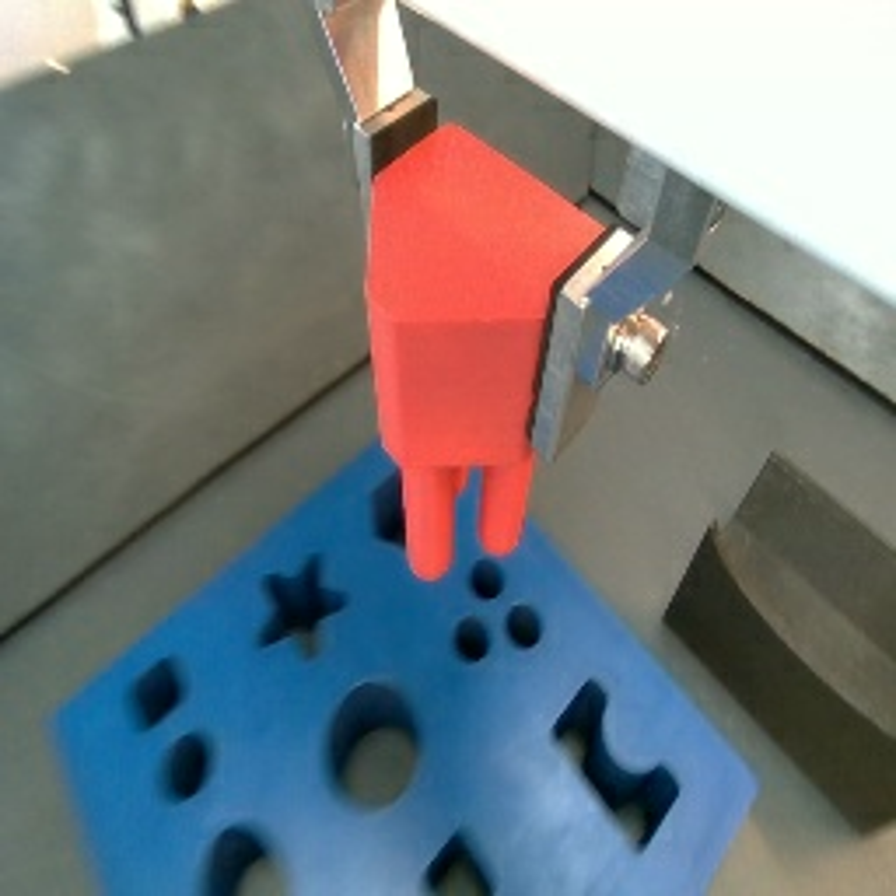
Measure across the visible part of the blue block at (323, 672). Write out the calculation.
Real span ≈ 26.7 cm
Edge pixels: (103, 672), (663, 672)
Span in the image = 663 − 103 = 560 px
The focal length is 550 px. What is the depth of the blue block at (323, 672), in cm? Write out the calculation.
Distance = focal length × real span ÷ span in the image = 550 × 26.7 ÷ 560 = 26.2 cm
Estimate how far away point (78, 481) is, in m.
0.332
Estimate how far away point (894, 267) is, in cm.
6.1
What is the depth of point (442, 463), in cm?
14.4
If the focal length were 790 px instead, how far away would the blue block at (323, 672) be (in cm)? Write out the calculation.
Distance = focal length × real span ÷ span in the image = 790 × 26.7 ÷ 560 = 37.7 cm
